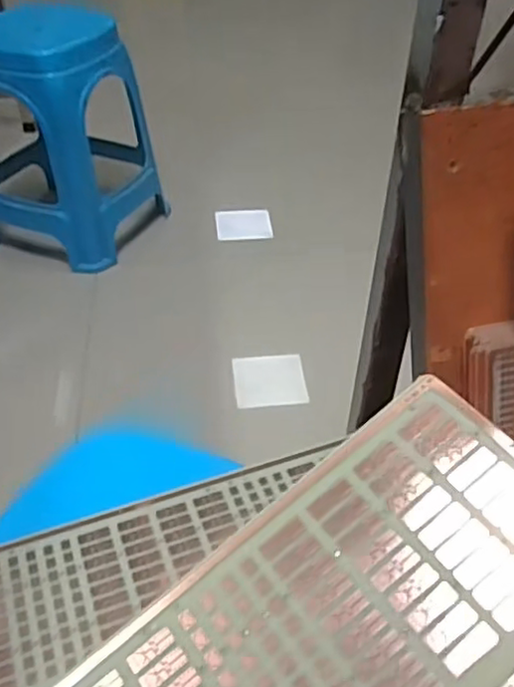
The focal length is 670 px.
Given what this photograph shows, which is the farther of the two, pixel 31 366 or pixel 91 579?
pixel 31 366

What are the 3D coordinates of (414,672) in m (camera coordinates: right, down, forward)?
(0.066, 0.139, 0.267)

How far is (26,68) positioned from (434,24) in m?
1.068

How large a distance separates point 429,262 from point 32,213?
1167mm

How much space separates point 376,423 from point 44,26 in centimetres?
138.6

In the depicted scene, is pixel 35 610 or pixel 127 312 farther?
pixel 127 312

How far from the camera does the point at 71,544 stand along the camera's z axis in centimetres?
49.1

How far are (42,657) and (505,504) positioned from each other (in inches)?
12.34

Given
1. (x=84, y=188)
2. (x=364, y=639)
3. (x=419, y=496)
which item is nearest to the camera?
(x=364, y=639)

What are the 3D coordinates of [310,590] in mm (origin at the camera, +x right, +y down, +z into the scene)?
(25, 116, 301)

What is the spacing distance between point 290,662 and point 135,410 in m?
0.992

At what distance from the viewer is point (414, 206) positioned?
1.996ft

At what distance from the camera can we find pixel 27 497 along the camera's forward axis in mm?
521

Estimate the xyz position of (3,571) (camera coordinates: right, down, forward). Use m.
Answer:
(-0.183, 0.165, 0.474)

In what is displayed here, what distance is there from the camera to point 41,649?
1.403ft

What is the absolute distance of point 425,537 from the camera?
29.9 cm

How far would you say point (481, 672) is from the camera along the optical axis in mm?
259

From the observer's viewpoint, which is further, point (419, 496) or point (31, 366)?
point (31, 366)

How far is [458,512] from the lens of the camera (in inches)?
11.84

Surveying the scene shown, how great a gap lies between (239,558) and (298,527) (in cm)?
3.5

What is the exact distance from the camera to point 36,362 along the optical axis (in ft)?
4.317

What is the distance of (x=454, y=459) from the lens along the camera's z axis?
12.43 inches

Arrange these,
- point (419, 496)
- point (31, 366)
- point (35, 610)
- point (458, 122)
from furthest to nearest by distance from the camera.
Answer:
1. point (31, 366)
2. point (458, 122)
3. point (35, 610)
4. point (419, 496)
